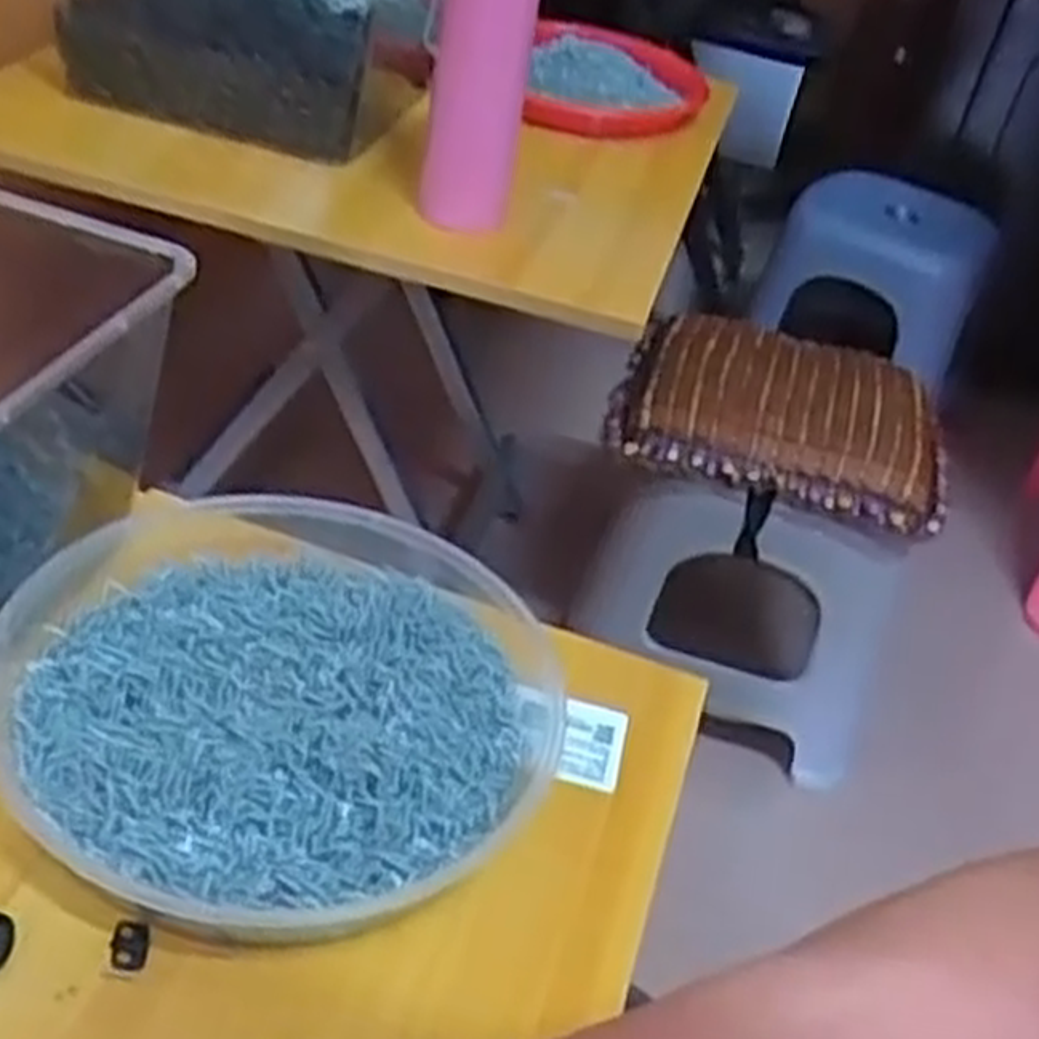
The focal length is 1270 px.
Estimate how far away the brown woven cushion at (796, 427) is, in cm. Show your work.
Endpoints: (611, 390), (944, 480)
Actual size ≈ 31.8 cm
Apparent size = sqrt((944 - 611)^2 + (480 - 390)^2) = 345 px
Depth = focal length * actual size / apparent size = 1270 * 31.8 / 345 = 117.1 cm
